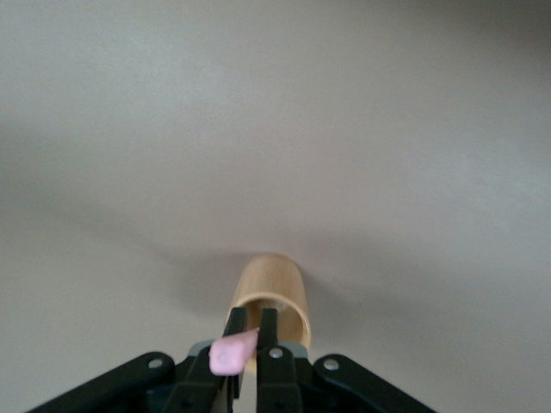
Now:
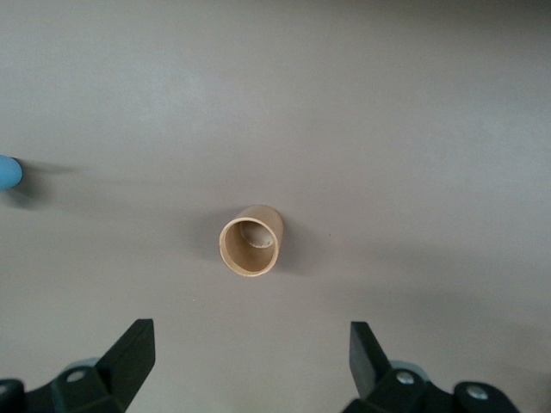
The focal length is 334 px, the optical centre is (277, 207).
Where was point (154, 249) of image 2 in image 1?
[123, 291]
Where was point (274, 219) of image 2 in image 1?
[300, 287]
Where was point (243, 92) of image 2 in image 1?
[280, 102]
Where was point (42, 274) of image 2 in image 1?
out of view
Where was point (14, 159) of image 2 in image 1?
out of view
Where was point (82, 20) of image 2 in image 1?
out of view
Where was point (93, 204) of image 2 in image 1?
[44, 218]
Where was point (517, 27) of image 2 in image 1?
out of view
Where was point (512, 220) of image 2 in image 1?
out of view
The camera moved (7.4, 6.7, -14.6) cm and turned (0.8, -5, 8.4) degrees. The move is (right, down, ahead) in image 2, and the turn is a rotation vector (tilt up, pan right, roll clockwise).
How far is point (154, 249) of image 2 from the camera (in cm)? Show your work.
Match in image 1: (123, 291)
Lens distortion: small
Corrected for the turn = (123, 291) rotated by (-0.8, 5, -8.4) degrees = (170, 312)
Shift in y = 312 − 249 = 63 px
Pixels from centre = 312 − 207 = 105 px
Depth = (focal length × move down − pixels from centre × move ahead) / shift = (334 × 6.7 − 105 × (-14.6)) / 63 = (2237.8 − (-1533)) / 63 = 3770.8 / 63 = 59.9 cm
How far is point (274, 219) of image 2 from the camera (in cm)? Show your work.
Match in image 1: (300, 287)
Lens distortion: small
Corrected for the turn = (300, 287) rotated by (-0.8, 5, -8.4) degrees = (342, 286)
Shift in x = 342 − 274 = 68 px
Pixels from centre = 342 − 277 = 65 px
Depth = (focal length × move right − pixels from centre × move ahead) / shift = (334 × 7.4 − 65 × (-14.6)) / 68 = (2471.6 − (-949)) / 68 = 3420.6 / 68 = 50.3 cm
